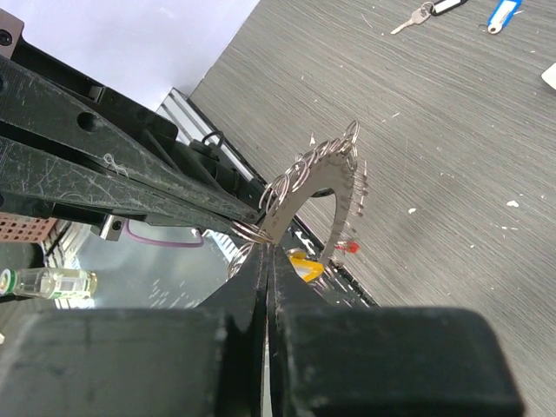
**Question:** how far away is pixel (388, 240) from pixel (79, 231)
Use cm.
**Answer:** approximately 75.8 centimeters

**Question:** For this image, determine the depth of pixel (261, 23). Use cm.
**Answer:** approximately 65.9 centimeters

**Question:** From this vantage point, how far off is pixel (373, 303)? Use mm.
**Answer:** approximately 437 millimeters

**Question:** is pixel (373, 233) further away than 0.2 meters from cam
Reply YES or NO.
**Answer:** YES

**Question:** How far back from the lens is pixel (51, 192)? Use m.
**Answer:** approximately 0.137 meters

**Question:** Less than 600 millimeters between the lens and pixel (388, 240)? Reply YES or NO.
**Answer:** YES

